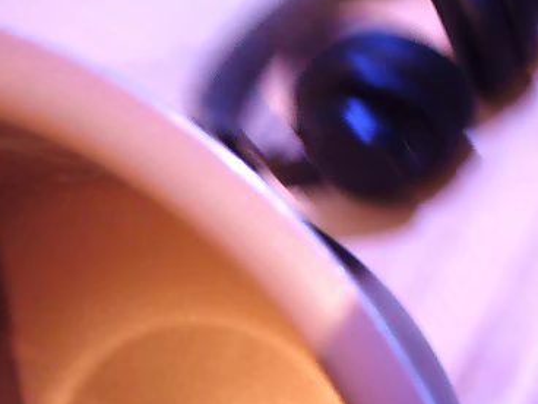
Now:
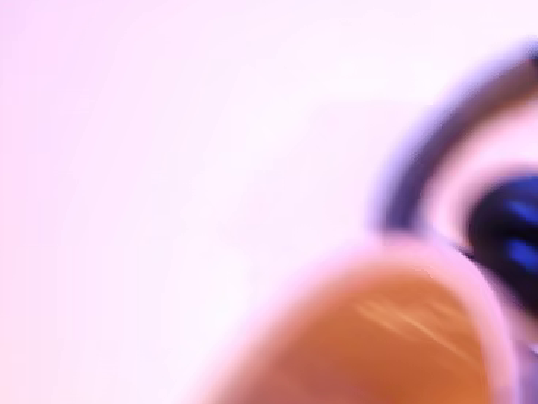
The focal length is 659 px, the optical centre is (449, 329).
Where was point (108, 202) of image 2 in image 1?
out of view
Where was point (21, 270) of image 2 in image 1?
out of view
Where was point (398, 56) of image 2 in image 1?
out of view
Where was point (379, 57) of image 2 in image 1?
out of view
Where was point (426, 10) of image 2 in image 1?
out of view
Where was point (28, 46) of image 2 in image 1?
out of view
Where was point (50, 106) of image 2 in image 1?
out of view
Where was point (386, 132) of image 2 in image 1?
out of view
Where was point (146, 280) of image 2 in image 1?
out of view
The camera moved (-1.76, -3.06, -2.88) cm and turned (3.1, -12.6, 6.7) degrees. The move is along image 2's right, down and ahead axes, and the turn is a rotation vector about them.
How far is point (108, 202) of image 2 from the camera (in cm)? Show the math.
In image 1: out of view, so can't triangulate
Estimated depth ≈ 34.1 cm
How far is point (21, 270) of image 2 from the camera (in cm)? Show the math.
In image 1: out of view, so can't triangulate
Estimated depth ≈ 31.9 cm
